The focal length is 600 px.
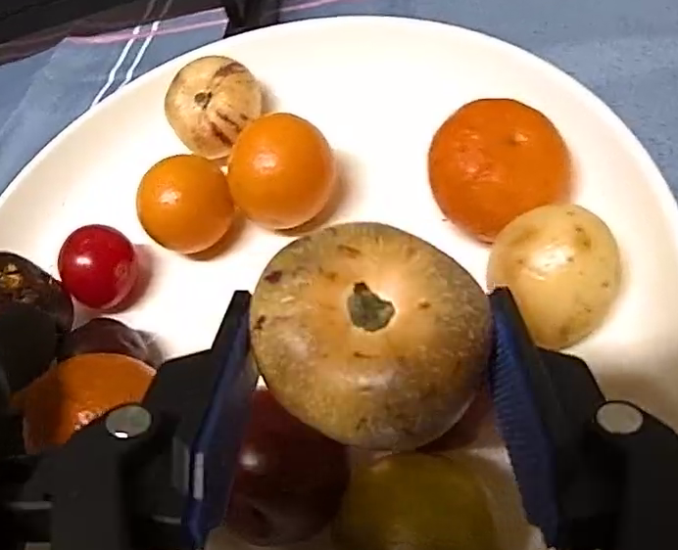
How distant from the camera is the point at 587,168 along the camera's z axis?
17.1 centimetres

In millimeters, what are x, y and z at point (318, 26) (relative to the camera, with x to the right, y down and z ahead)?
(-9, -100, 229)

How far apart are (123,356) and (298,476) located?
0.058 m

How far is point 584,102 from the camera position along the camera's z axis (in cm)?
17.3

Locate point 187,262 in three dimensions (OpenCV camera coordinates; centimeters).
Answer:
(-5.6, -0.3, 21.8)

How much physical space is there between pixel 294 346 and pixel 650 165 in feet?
0.378

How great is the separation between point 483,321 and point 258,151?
110mm

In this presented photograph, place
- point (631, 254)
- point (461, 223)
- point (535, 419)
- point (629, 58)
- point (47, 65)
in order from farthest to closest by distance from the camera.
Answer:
point (47, 65) → point (629, 58) → point (461, 223) → point (631, 254) → point (535, 419)

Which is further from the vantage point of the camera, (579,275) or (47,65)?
(47,65)

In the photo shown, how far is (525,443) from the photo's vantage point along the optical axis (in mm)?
88

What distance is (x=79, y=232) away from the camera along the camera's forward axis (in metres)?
0.202

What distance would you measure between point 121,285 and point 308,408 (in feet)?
0.396

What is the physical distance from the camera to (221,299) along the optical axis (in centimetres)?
20.6

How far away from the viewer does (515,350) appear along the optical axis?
0.100 metres

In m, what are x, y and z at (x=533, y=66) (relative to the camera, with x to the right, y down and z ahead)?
(0.066, -0.069, 0.187)

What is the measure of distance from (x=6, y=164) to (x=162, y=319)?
0.516 ft

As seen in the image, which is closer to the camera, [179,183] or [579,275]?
[579,275]

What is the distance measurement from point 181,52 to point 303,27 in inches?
4.21

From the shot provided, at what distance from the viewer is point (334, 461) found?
138 mm

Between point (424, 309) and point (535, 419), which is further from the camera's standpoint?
point (424, 309)

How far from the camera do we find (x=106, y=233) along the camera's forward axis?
0.202 m

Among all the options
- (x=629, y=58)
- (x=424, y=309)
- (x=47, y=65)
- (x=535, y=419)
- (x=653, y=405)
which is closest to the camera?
(x=535, y=419)

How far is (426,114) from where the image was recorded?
8.31 inches
